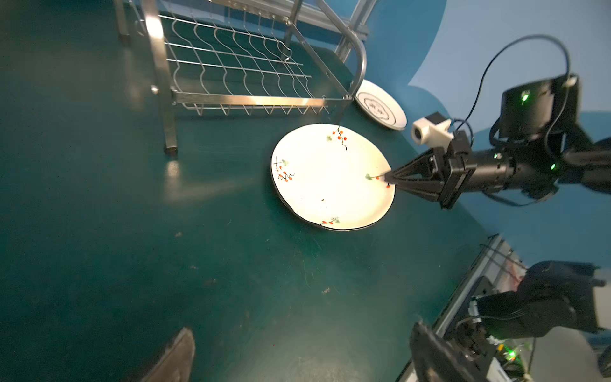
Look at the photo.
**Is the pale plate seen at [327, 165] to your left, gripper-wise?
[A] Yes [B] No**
B

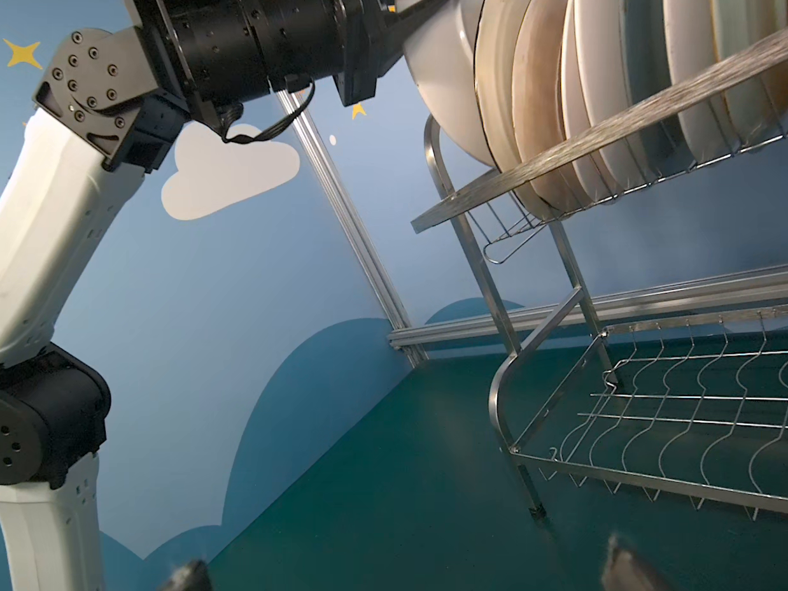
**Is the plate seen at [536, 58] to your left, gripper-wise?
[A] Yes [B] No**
B

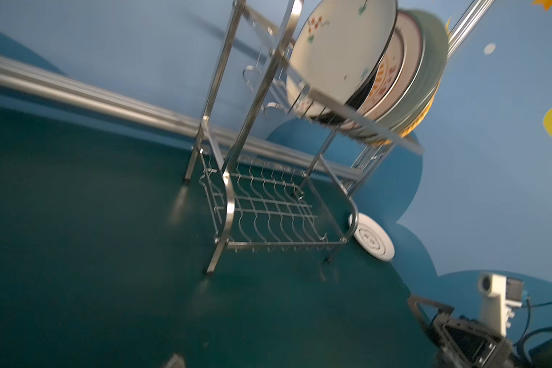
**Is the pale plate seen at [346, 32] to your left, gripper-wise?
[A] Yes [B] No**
B

